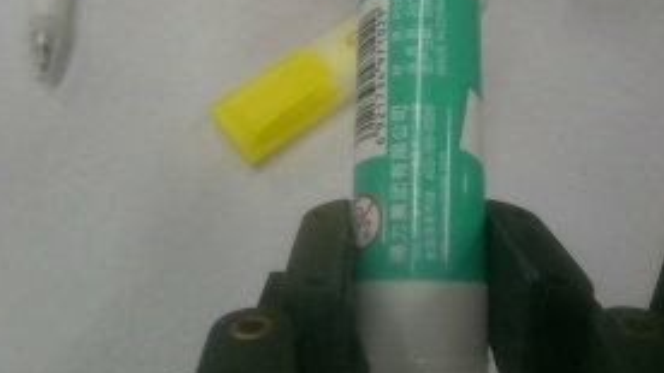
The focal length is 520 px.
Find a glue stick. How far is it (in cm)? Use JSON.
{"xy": [419, 196], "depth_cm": 8.1}
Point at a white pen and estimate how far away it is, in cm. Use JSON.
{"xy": [44, 49], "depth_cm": 18.2}
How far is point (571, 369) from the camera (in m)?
0.07
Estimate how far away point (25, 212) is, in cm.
17.0
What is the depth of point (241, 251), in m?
0.17
